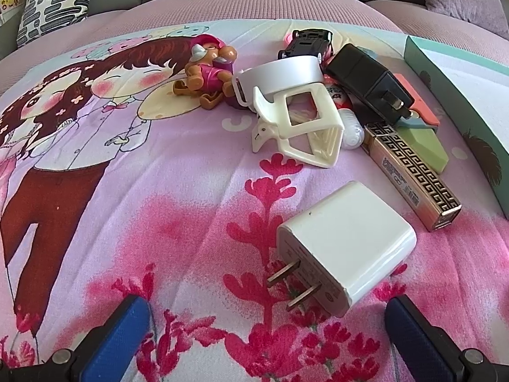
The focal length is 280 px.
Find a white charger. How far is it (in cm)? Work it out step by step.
Pixel: (340, 246)
Edge pixels: (300, 213), (370, 290)
Span in the image = sqrt((370 - 300)^2 + (290 - 213)^2) = 104 px
Physical span ≈ 3.9 cm
Depth = focal length * physical span / span in the image = 280 * 3.9 / 104 = 10.5 cm
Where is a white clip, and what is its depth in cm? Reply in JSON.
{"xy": [323, 130], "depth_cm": 14.1}
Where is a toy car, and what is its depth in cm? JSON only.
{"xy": [308, 42], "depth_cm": 20.5}
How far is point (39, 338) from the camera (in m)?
0.09
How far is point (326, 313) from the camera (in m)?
0.10
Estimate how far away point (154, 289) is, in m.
0.11
